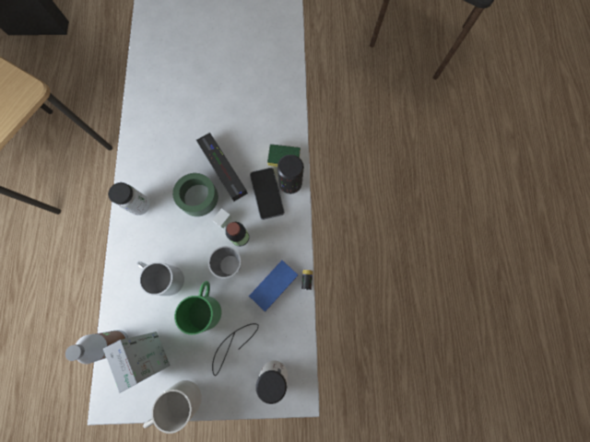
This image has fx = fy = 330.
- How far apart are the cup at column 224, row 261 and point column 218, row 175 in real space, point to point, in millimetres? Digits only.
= 234
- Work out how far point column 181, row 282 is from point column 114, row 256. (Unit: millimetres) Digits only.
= 202
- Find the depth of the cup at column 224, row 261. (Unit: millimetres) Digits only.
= 859
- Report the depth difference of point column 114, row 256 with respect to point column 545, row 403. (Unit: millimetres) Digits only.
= -496
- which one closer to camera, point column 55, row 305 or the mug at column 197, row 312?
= mug at column 197, row 312
